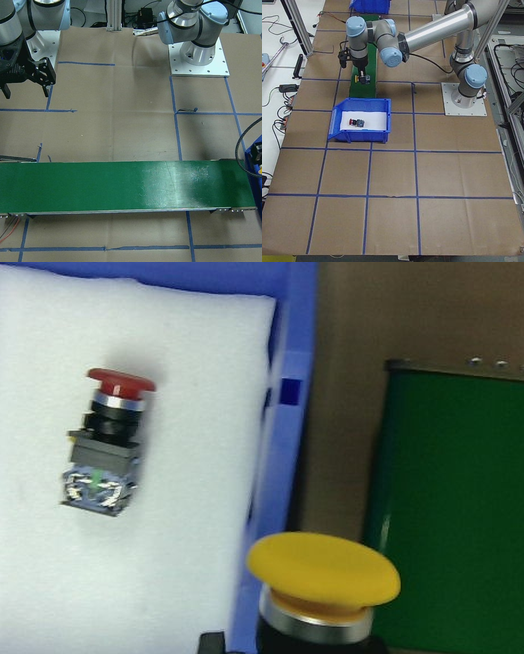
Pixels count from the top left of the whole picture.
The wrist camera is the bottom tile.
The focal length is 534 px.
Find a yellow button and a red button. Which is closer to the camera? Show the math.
Yellow button: pixel (323, 571), depth ≈ 14.1 cm
Red button: pixel (107, 444), depth ≈ 29.6 cm
Comparison: 14.1 < 29.6
Closer: yellow button
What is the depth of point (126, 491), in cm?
31.0
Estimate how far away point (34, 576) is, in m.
0.334
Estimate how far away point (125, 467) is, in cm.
29.9
